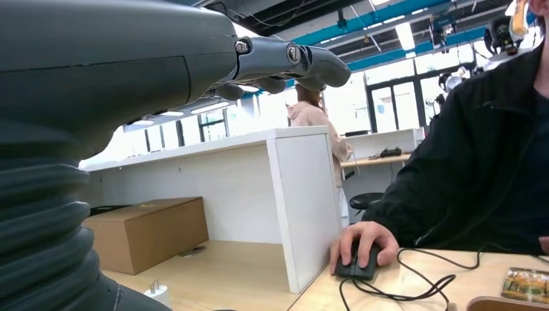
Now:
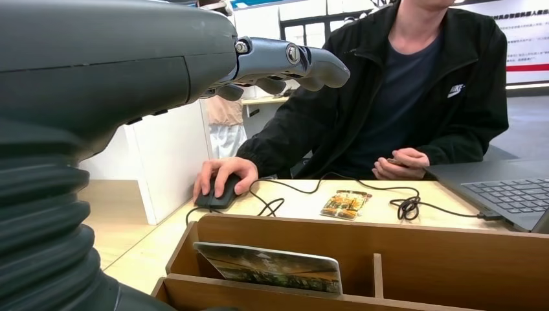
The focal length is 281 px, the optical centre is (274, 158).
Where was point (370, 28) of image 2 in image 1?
[507, 78]
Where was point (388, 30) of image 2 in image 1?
[533, 77]
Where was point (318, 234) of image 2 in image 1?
out of view
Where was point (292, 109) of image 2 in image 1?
[418, 170]
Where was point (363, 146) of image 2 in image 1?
[514, 210]
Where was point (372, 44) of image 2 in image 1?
[513, 94]
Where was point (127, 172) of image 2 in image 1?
[252, 235]
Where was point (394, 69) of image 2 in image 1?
[546, 119]
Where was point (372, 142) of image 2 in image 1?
[525, 206]
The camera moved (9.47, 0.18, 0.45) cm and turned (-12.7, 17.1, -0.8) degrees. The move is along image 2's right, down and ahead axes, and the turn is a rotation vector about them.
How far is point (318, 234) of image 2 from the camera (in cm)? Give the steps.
Same point in image 1: out of view, so can't triangulate
Depth ~ 13.8 cm
